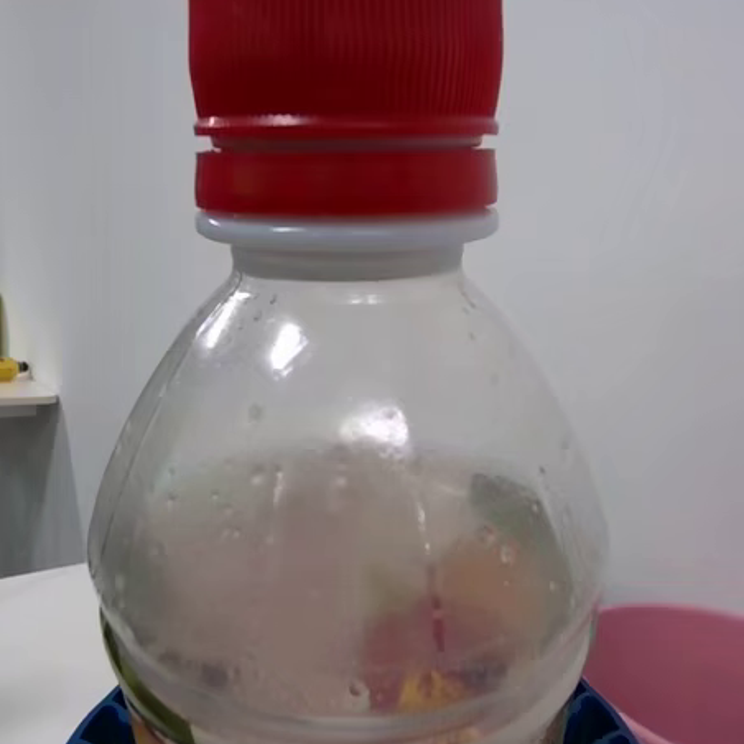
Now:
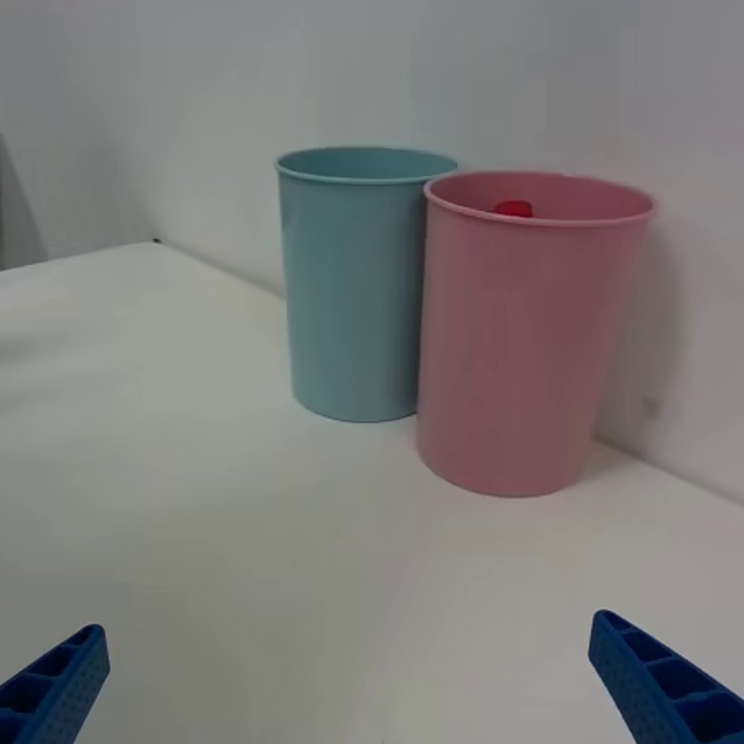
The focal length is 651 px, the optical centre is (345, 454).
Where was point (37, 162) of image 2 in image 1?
[90, 439]
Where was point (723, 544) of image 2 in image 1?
out of view
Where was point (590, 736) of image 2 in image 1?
out of view
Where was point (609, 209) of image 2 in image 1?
out of view
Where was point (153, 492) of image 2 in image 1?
out of view
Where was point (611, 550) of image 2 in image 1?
out of view
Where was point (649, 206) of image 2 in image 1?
out of view
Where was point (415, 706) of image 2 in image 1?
out of view
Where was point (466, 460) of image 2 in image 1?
out of view
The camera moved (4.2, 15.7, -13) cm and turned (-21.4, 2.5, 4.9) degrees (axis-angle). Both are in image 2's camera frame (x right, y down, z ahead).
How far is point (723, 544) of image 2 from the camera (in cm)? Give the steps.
Same point in image 1: out of view, so can't triangulate
Estimated depth: about 48.3 cm
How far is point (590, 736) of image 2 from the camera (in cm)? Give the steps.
Same point in image 1: out of view, so can't triangulate
Estimated depth: about 35.2 cm
